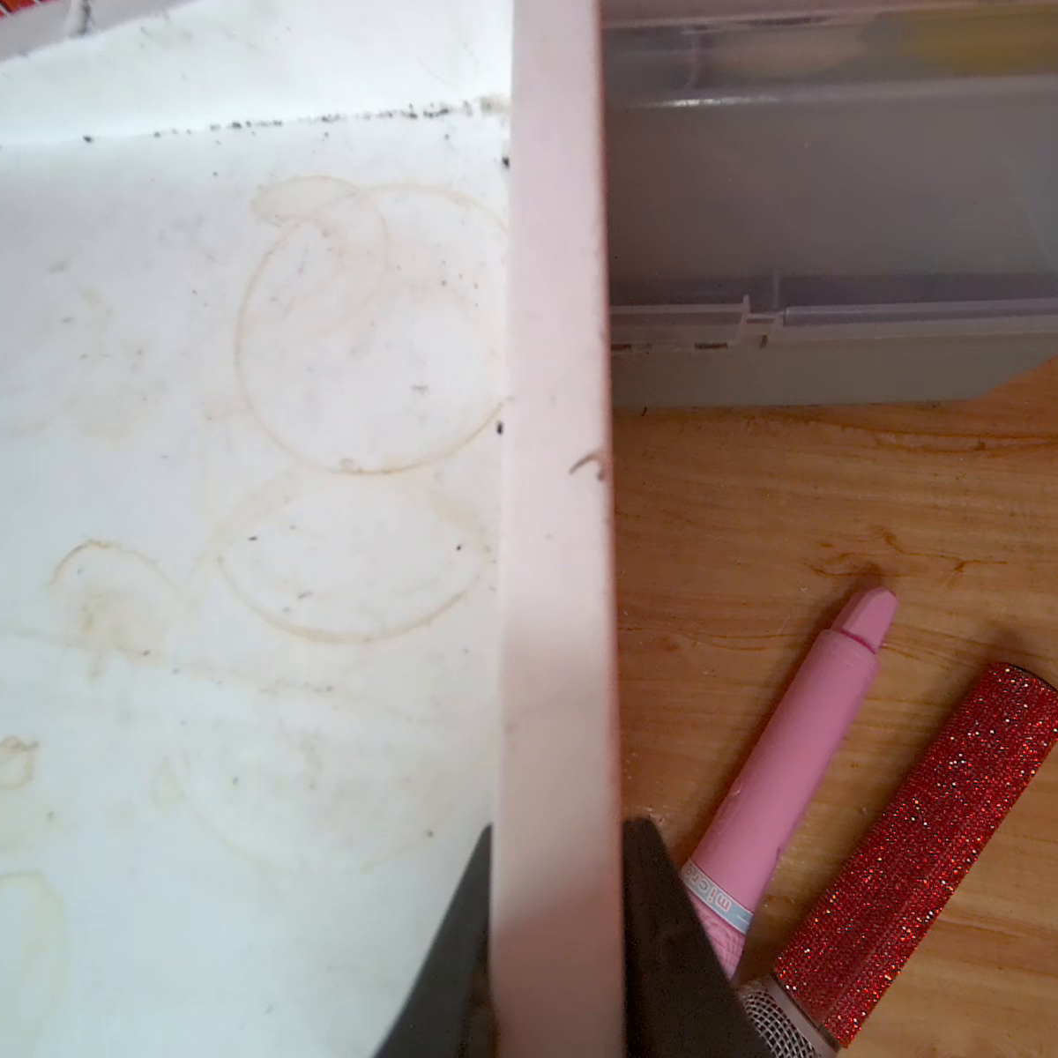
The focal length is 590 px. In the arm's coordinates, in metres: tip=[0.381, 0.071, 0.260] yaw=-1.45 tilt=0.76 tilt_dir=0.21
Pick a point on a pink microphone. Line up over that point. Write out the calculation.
Pink microphone: at (729, 868)
Going straight down, the gripper lands at: (576, 855)
Gap right in the picture ≈ 0.056 m
Gap up in the picture ≈ -0.046 m
Picture right, in the arm's axes = (cos(yaw), sin(yaw)) = (cos(-1.45), sin(-1.45)) = (0.121, -0.993)
Picture up, in the arm's axes = (-sin(yaw), cos(yaw)) = (0.993, 0.121)
Move = gap right × picture right + gap up × picture up = 0.056 × (0.121, -0.993) + (-0.046) × (0.993, 0.121) = (-0.039, -0.061) m
Target = tip + move = (0.381, 0.071) + (-0.039, -0.061) = (0.342, 0.010) m
Length of the move = √((-0.039)² + (-0.061)²) = 0.072 m
Lined up to begin with (within 0.02 m)? 0.072 ≥ 0.02, so no
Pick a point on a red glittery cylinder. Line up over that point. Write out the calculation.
Red glittery cylinder: at (846, 953)
Going straight down, the gripper lands at: (576, 855)
Gap right in the picture ≈ 0.106 m
Gap up in the picture ≈ -0.076 m
Picture right, in the arm's axes = (cos(yaw), sin(yaw)) = (cos(-1.45), sin(-1.45)) = (0.121, -0.993)
Picture up, in the arm's axes = (-sin(yaw), cos(yaw)) = (0.993, 0.121)
Move = gap right × picture right + gap up × picture up = 0.106 × (0.121, -0.993) + (-0.076) × (0.993, 0.121) = (-0.063, -0.114) m
Target = tip + move = (0.381, 0.071) + (-0.063, -0.114) = (0.318, -0.043) m
Length of the move = √((-0.063)² + (-0.114)²) = 0.130 m
Lined up to begin with (within 0.02 m)? 0.130 ≥ 0.02, so no
